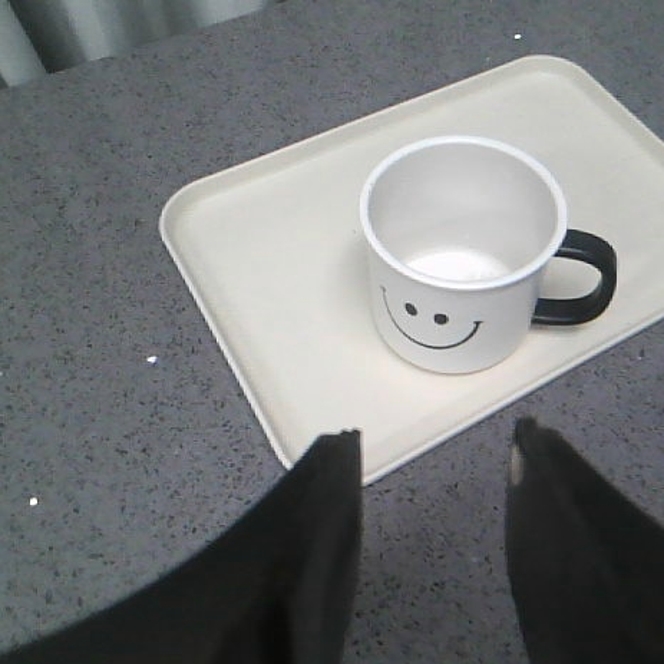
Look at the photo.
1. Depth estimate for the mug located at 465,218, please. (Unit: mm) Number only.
381
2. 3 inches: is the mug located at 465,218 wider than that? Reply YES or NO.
YES
